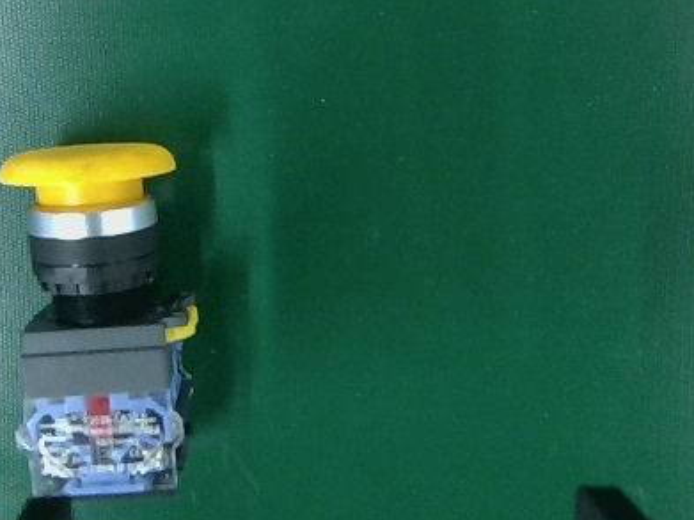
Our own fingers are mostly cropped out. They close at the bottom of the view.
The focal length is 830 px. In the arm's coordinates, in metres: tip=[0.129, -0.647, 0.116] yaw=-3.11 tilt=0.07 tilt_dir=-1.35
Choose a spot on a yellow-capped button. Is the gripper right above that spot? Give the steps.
Yellow-capped button: pixel (98, 320)
Going straight down, the gripper lands at: (307, 430)
Error right in the picture ~ -0.046 m
Error up in the picture ~ 0.034 m
Picture right, in the arm's axes = (cos(yaw), sin(yaw)) = (cos(-3.11), sin(-3.11)) = (-1.000, -0.032)
Picture up, in the arm's axes = (-sin(yaw), cos(yaw)) = (0.032, -1.000)
Move = error right * picture right + error up * picture up = -0.046 * (-1.000, -0.032) + 0.034 * (0.032, -1.000) = (0.047, -0.033) m
Target = tip + move = (0.129, -0.647) + (0.047, -0.033) = (0.176, -0.680) m
Distance to move = sqrt(0.047**2 + (-0.033)**2) = 0.057 m
Lined up (within 0.02 m)? 0.057 >= 0.02, so no
